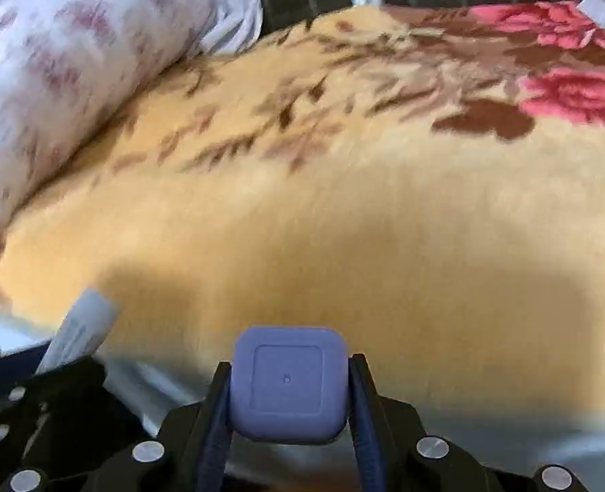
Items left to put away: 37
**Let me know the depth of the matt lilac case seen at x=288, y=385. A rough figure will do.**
4 inches

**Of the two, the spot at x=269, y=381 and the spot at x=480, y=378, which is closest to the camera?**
The spot at x=269, y=381

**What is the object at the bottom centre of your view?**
It is a small purple case with rounded corners, held in your gripper.

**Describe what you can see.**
A small purple case is held between dark gripper fingers in front of a yellow floral blanket, with a pale flower-patterned pillow or cushion at the upper left.

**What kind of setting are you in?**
Beside a bed

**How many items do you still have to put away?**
37 items

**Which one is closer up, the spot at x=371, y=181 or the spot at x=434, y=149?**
The spot at x=371, y=181

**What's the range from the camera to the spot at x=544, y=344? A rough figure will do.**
6 inches

